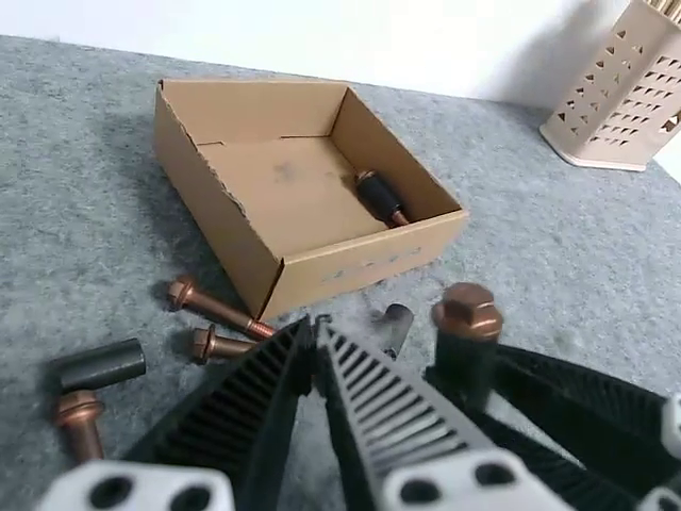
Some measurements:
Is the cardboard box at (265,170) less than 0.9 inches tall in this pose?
nope

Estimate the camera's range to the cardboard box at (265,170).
13.8 inches

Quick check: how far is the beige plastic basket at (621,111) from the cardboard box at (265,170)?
14.9 inches

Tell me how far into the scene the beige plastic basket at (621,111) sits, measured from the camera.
19.3 inches

